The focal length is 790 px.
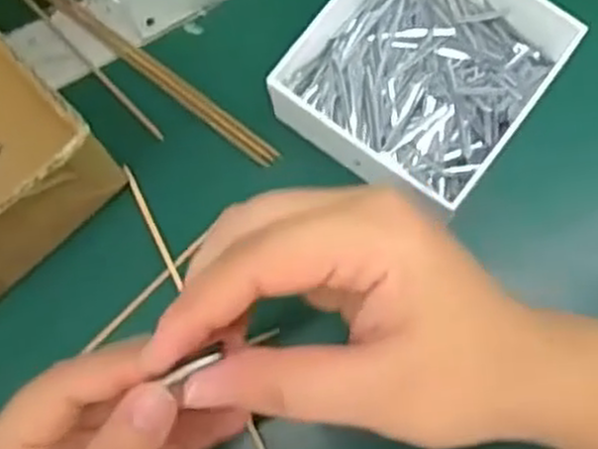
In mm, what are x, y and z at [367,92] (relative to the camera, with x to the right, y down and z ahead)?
(32, -61, 365)

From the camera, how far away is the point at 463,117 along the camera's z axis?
0.36 m

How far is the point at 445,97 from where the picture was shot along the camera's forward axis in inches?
14.22

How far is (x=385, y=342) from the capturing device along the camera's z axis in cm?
22.0

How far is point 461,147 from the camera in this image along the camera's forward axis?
13.95 inches

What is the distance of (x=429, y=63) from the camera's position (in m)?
0.36

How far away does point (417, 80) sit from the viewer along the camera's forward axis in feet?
1.19

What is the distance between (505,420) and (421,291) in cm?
5.4

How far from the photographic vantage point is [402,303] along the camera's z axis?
22.1 centimetres

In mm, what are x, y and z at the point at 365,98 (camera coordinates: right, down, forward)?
(31, -58, 365)

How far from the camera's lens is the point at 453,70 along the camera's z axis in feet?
1.19

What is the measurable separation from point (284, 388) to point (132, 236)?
173 millimetres

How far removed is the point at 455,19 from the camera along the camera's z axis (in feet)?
1.21

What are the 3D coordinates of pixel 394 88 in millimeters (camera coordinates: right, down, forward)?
(45, -63, 365)
